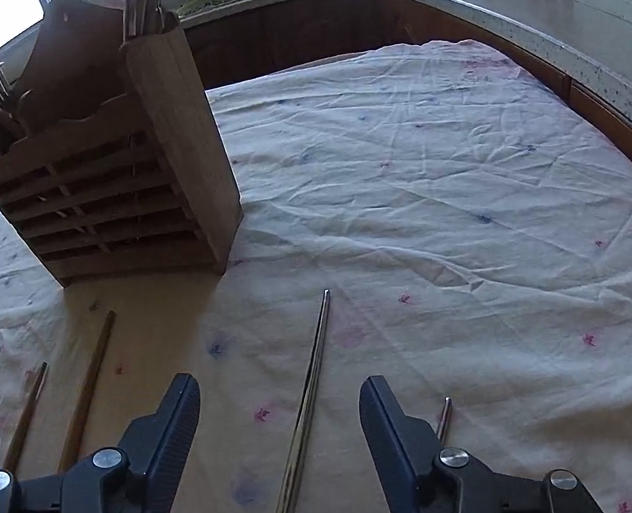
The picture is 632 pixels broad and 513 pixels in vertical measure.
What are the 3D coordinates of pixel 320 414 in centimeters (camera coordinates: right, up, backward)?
(0.3, -6.5, -15.3)

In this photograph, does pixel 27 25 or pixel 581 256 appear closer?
pixel 581 256

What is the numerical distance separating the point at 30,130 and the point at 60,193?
4.6cm

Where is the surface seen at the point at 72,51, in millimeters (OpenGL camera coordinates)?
(-145, 131, -183)

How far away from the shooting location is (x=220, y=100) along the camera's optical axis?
0.44m

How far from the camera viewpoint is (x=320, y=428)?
0.15 meters

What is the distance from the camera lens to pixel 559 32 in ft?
1.10

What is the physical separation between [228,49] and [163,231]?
3.714 ft

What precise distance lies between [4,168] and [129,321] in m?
0.12

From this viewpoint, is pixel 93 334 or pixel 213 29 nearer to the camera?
pixel 93 334

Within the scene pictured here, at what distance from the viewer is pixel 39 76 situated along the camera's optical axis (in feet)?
0.63

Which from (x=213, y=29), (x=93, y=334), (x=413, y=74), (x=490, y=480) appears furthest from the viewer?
(x=213, y=29)

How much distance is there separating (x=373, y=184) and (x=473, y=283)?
0.10m

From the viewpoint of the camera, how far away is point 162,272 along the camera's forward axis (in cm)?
23.7

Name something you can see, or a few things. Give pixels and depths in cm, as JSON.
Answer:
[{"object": "metal chopstick", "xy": [301, 438], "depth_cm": 14.7}]

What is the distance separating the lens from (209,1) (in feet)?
3.88

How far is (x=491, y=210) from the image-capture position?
0.22 meters

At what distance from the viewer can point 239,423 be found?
0.16 meters
